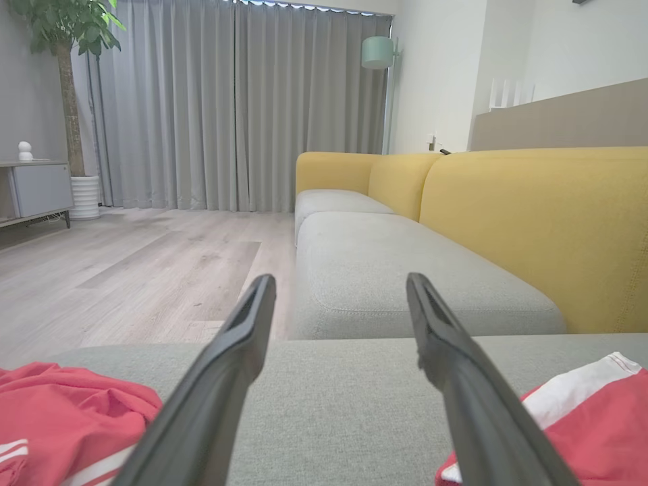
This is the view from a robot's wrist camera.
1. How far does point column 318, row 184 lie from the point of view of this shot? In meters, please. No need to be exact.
3.03
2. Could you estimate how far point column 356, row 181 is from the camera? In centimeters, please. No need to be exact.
292
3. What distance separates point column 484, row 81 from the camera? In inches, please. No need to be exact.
69
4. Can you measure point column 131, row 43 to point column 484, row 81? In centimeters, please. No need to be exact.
331
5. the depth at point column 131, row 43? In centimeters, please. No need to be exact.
328
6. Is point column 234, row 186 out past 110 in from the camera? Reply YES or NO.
YES
